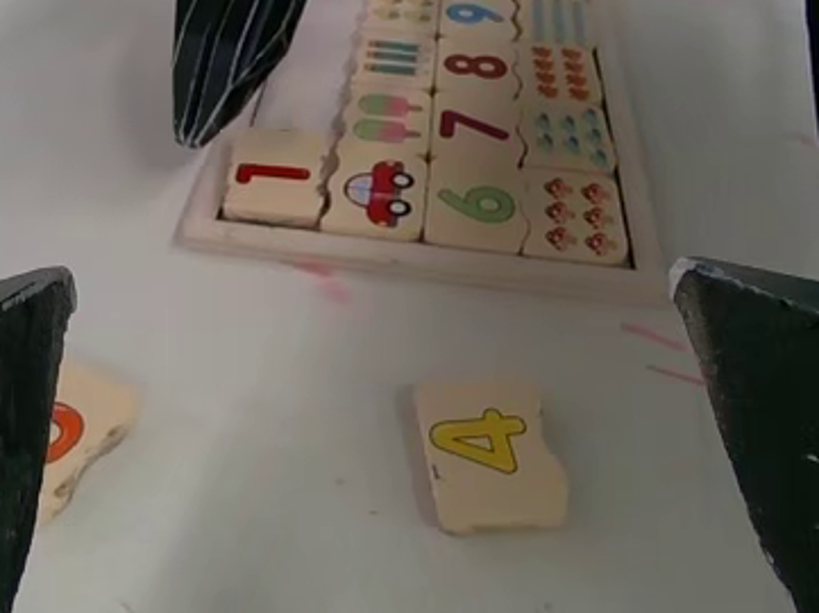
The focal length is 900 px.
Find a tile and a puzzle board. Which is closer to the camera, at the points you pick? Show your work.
Tile: pixel (497, 480), depth: about 18.8 cm
Puzzle board: pixel (441, 132), depth: about 28.4 cm
Depths: 18.8 < 28.4
Closer: tile
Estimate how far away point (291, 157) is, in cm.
27.4
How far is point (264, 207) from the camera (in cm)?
25.6
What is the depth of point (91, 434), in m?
0.197
